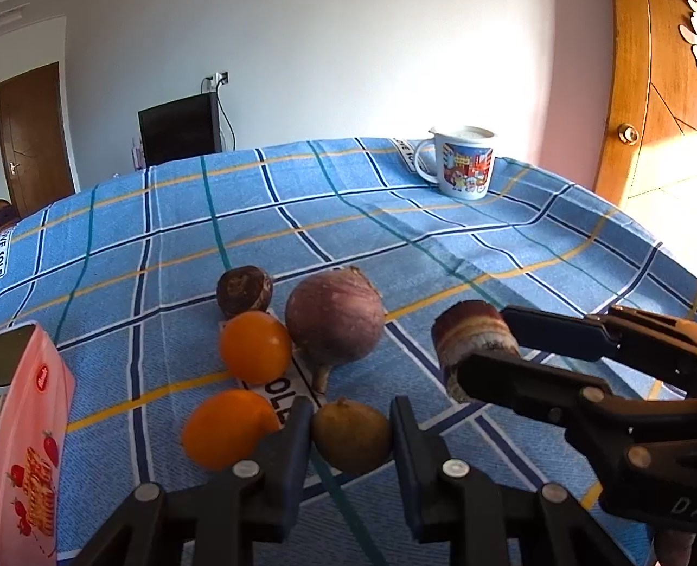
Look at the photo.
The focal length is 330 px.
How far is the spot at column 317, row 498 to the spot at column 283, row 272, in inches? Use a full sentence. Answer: The actual distance between the spot at column 317, row 498 and the spot at column 283, row 272 is close to 7.0 inches.
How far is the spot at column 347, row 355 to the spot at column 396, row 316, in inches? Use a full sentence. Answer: The actual distance between the spot at column 347, row 355 and the spot at column 396, row 316 is close to 2.5 inches.
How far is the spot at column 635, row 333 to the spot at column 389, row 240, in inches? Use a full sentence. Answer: The actual distance between the spot at column 635, row 333 and the spot at column 389, row 240 is close to 8.8 inches.
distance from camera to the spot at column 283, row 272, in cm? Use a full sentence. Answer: The estimated depth of the spot at column 283, row 272 from the camera is 25.5 centimetres.
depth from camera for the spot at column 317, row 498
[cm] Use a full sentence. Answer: The spot at column 317, row 498 appears at a camera distance of 10.9 centimetres.
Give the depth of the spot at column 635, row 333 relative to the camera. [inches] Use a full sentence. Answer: The distance between the lens and the spot at column 635, row 333 is 4.1 inches.
